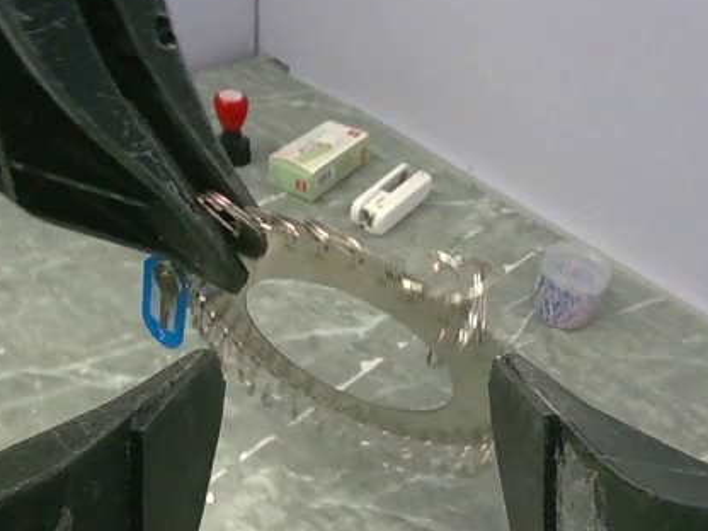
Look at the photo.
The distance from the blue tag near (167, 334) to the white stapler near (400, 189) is 452mm.
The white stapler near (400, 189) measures 43mm across.
